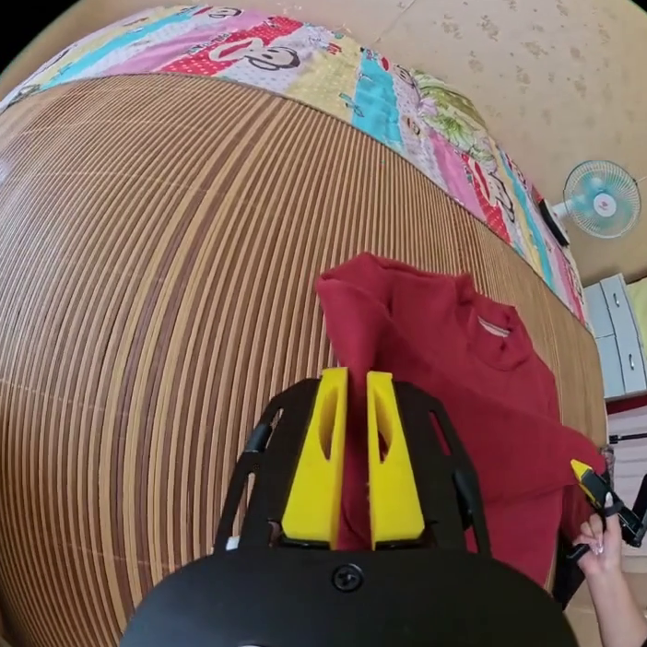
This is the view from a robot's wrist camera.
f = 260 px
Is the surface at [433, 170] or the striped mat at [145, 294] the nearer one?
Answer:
Closer: the striped mat at [145, 294]
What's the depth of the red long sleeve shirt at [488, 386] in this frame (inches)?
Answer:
About 10.8 in from the camera.
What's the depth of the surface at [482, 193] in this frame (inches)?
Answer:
About 21.4 in.
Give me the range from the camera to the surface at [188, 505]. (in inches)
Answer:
The depth is 5.2 in.
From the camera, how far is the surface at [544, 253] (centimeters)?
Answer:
Approximately 65.9 cm.
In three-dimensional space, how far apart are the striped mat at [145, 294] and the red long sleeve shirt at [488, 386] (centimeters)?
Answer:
Estimated: 36.8 cm.
